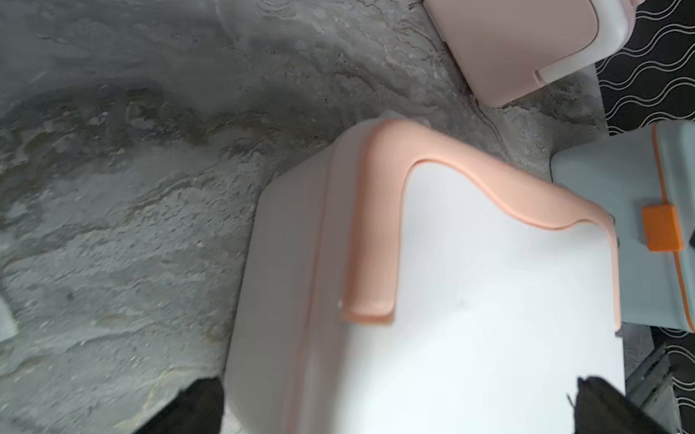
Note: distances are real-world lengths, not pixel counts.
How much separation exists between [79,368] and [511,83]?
384mm

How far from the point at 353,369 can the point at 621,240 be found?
0.41 m

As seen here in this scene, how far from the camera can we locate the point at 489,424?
6.43 inches

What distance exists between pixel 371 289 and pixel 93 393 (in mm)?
179

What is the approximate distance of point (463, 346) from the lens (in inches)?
6.27

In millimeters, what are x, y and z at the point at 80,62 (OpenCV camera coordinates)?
(-152, -85, 237)

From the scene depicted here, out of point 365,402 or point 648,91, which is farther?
point 648,91

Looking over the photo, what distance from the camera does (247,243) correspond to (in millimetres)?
272

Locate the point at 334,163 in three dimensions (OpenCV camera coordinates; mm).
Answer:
(-5, -23, 169)

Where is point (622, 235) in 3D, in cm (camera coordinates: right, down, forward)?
(32.1, 2.1, 39.4)

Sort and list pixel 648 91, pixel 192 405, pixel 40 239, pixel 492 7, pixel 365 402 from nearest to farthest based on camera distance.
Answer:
pixel 192 405
pixel 365 402
pixel 40 239
pixel 492 7
pixel 648 91

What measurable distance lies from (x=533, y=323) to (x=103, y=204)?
0.803 feet

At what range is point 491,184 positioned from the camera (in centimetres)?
17.3

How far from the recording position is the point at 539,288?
0.19 metres

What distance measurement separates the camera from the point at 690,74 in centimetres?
49.9

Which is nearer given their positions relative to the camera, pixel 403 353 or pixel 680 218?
pixel 403 353

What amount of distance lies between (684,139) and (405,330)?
398 mm

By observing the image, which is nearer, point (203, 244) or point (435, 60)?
point (203, 244)

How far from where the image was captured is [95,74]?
0.24m

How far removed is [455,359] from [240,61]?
0.24 metres

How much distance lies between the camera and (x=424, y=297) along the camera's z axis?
151 millimetres

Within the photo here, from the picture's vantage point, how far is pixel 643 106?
0.56 meters

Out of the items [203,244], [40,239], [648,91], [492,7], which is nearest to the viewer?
[40,239]
